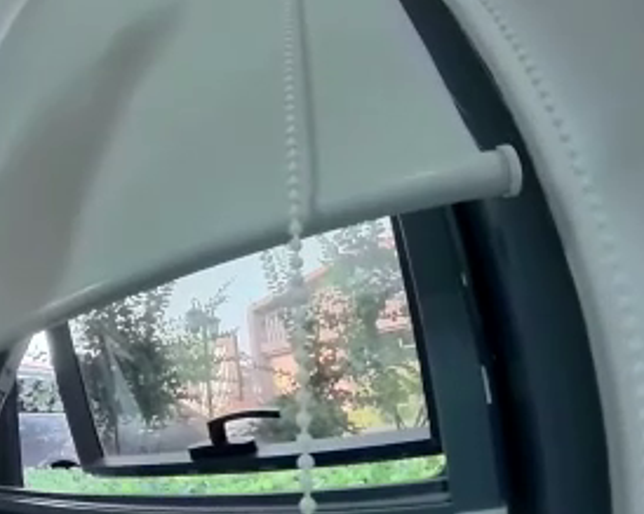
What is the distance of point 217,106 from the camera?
237mm

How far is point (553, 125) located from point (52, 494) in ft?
1.723

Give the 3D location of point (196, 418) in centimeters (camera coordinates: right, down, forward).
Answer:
(-20.0, 24.5, 49.2)

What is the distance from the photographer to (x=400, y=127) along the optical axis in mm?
187

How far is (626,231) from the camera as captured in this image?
0.386ft

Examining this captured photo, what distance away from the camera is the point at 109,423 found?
0.539 meters

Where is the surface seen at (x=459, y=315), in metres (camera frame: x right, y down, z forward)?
(0.084, 0.033, 0.207)

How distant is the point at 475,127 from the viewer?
21.2cm

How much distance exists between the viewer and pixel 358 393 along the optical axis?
0.432 m

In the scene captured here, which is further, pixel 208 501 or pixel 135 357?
pixel 135 357

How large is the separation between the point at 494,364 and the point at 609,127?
139 millimetres

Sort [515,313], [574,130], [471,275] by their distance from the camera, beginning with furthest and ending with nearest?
1. [471,275]
2. [515,313]
3. [574,130]

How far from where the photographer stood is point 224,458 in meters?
0.452

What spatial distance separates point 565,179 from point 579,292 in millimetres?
55

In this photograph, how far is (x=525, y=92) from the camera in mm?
182

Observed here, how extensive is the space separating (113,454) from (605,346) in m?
0.720

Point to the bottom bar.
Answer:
(262, 238)

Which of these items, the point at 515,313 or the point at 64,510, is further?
the point at 64,510

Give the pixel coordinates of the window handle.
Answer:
[226, 430]
